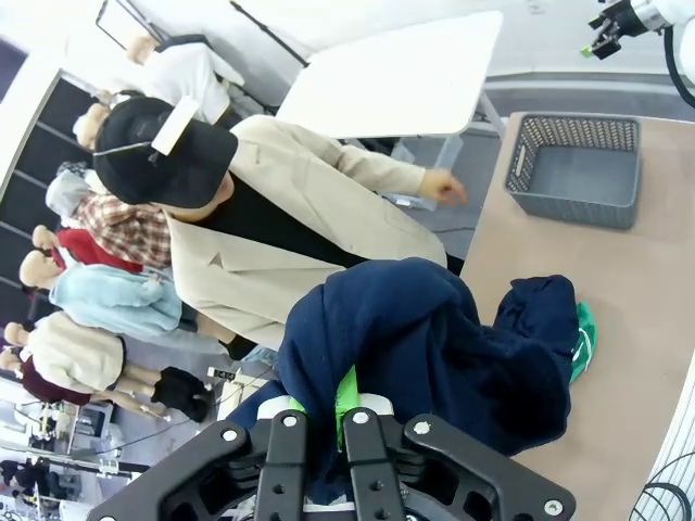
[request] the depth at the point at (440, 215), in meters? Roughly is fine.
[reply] about 2.15 m
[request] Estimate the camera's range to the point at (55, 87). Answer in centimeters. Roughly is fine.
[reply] about 437 cm
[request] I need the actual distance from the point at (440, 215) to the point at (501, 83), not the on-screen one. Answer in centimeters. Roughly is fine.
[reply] about 96 cm
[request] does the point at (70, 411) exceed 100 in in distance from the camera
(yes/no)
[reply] yes
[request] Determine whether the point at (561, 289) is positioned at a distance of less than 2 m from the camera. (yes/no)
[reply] yes
